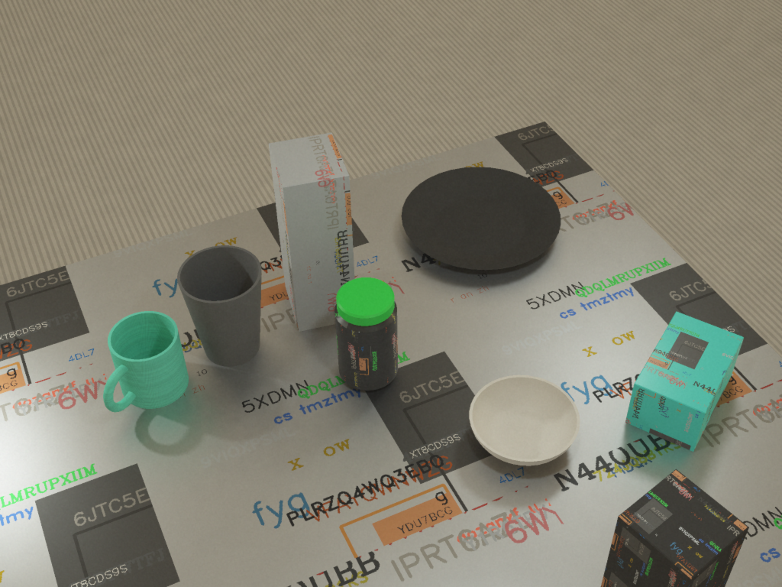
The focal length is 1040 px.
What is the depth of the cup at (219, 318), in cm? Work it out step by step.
Physical size: about 13.2 cm
Opposite edges: (219, 245), (219, 364)
Size in pixels = 364 - 245 = 119 px
Distance from the camera = focal length * physical size / size in pixels = 1040 * 13.2 / 119 = 115.4 cm
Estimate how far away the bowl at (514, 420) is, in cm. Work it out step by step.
Physical size: about 11.1 cm
Opposite edges: (470, 420), (579, 420)
Size in pixels = 579 - 470 = 109 px
Distance from the camera = focal length * physical size / size in pixels = 1040 * 11.1 / 109 = 105.9 cm
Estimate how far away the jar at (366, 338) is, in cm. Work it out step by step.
Physical size: about 12.4 cm
Opposite edges: (364, 277), (368, 389)
Size in pixels = sqrt((368 - 364)^2 + (389 - 277)^2) = 112 px
Distance from the camera = focal length * physical size / size in pixels = 1040 * 12.4 / 112 = 115.1 cm
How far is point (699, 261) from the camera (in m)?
2.626
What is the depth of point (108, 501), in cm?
102.5
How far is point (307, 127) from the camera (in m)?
3.063
